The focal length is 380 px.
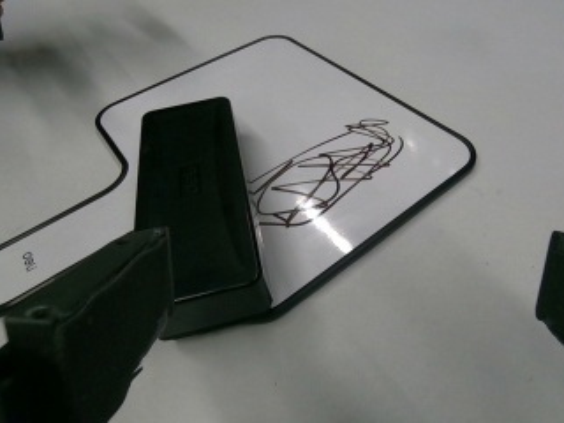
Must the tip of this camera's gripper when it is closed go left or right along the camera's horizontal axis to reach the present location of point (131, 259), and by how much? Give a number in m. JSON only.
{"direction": "left", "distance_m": 0.046}

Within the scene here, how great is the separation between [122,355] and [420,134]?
19.9 cm

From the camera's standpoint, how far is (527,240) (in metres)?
0.169

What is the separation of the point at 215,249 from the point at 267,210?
0.053 metres

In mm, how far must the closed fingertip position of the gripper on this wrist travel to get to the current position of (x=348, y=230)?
75

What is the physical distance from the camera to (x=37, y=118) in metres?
0.289

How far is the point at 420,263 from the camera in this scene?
0.170 metres

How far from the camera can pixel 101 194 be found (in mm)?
226

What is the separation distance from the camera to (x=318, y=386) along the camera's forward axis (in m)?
0.144

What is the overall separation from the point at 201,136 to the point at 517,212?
0.163m

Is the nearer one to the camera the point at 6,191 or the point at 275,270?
the point at 275,270

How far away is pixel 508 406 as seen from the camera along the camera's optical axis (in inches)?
5.09

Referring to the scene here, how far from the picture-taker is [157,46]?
1.107 ft

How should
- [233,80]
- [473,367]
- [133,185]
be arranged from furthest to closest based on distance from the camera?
[233,80] > [133,185] > [473,367]

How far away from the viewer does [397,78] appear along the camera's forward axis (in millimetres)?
264

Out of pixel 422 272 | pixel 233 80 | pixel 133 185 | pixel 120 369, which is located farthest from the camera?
pixel 233 80

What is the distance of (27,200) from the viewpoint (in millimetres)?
235

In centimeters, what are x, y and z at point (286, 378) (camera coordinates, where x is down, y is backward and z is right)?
(6.4, -14.8, 0.2)

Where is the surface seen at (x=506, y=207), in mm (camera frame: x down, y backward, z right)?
(-2, -183, 113)

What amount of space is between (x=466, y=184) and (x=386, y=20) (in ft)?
0.643

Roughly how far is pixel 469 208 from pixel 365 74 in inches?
5.28

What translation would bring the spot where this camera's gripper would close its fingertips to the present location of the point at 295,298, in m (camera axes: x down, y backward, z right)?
(0.031, -0.055, -0.013)

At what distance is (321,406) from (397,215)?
0.307 ft

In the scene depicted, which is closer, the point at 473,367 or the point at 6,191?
the point at 473,367

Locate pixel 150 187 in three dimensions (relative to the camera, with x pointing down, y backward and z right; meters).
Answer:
(-0.011, -0.180, -0.059)

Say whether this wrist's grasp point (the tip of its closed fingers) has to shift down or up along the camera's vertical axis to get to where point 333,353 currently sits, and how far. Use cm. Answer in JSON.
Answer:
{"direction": "down", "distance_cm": 5.0}

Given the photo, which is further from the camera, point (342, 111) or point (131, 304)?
point (342, 111)
